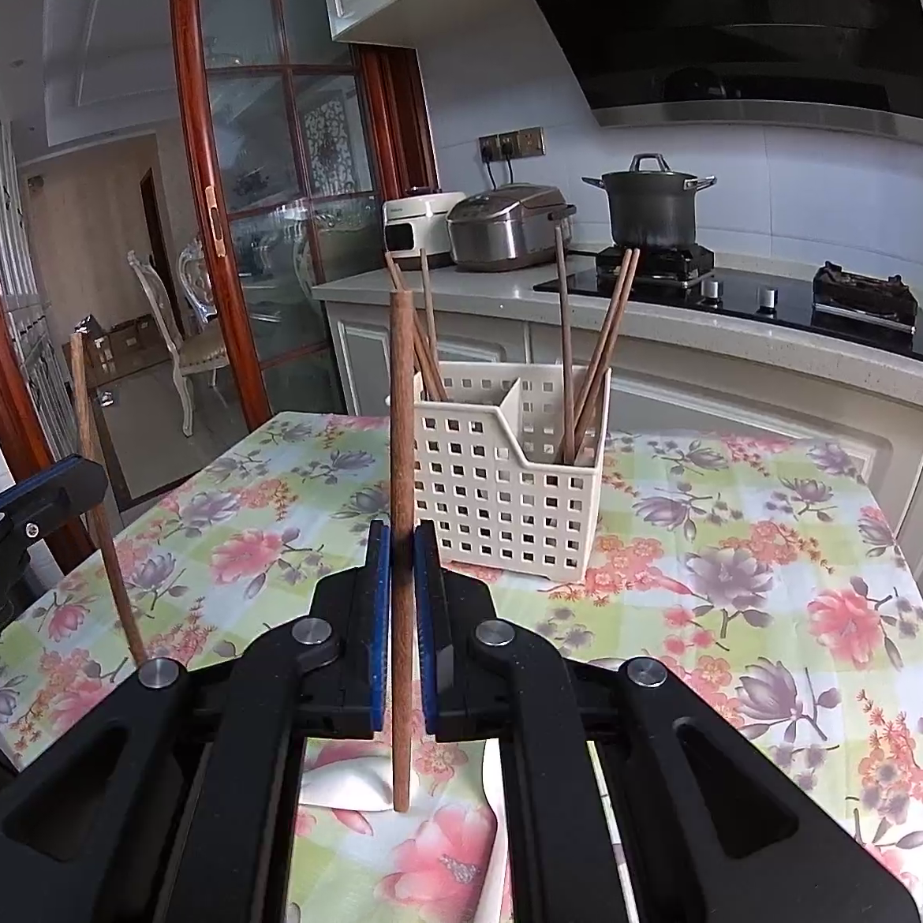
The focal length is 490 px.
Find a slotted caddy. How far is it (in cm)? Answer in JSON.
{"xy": [506, 508], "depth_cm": 33.9}
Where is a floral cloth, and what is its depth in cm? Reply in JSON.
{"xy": [743, 561], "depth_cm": 31.6}
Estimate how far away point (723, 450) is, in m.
0.464
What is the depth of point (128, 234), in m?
4.803
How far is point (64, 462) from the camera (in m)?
0.158
